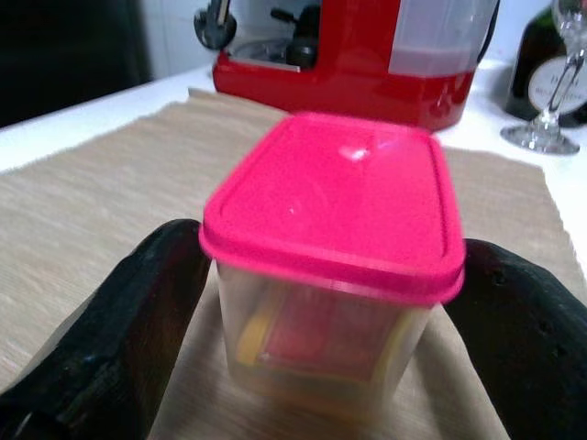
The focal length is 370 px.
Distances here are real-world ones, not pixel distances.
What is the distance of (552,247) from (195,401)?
20.0cm

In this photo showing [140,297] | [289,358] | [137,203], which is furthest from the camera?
[137,203]

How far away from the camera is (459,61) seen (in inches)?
12.96

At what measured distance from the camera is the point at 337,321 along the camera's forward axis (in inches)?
3.35

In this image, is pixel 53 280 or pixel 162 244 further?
pixel 53 280

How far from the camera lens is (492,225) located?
219mm

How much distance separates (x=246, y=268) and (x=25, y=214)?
0.591 ft

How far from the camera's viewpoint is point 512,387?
0.07m

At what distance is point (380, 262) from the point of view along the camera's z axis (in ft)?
0.23

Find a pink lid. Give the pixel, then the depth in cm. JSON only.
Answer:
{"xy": [330, 238], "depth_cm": 7.9}

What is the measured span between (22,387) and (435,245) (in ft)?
0.24

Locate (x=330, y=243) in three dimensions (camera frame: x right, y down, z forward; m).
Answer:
(0.008, 0.005, 0.077)

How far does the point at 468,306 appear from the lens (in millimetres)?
90

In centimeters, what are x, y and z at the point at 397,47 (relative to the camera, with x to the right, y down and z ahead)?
(8.7, -14.3, 31.0)

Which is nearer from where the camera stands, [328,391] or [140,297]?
[140,297]

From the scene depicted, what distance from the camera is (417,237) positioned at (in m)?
0.08

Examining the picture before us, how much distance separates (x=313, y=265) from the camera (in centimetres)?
7.3

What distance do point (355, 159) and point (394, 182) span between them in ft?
0.06
